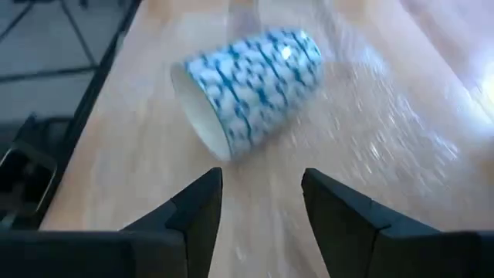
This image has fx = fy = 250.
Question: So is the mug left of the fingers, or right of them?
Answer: left

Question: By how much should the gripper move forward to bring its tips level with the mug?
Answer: about 2.4 inches

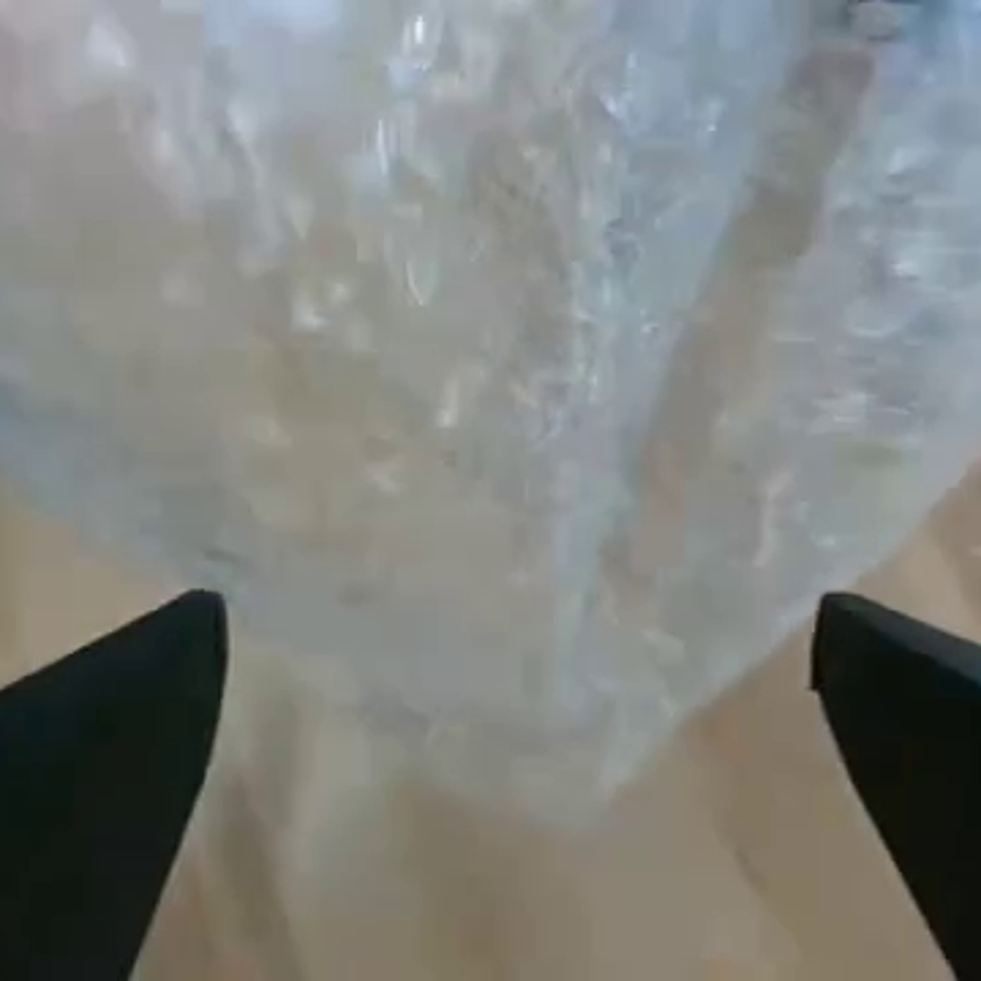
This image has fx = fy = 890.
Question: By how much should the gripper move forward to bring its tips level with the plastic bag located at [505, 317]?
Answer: about 2.0 inches

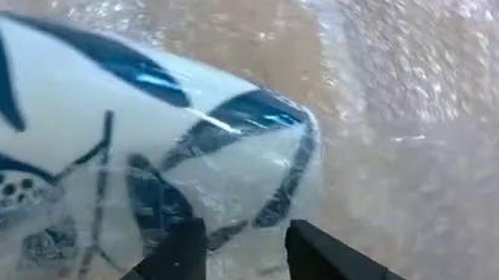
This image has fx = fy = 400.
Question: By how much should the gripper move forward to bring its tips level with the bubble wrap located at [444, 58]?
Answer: about 4.3 inches

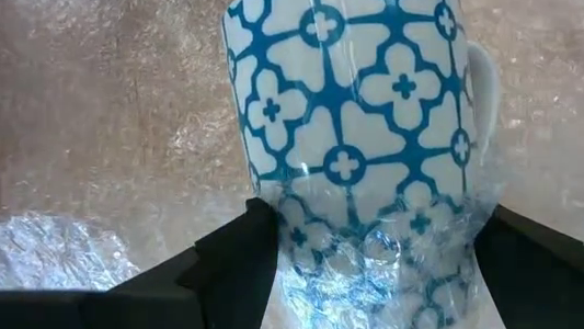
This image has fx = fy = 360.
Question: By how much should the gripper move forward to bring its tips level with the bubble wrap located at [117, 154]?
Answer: about 2.0 inches

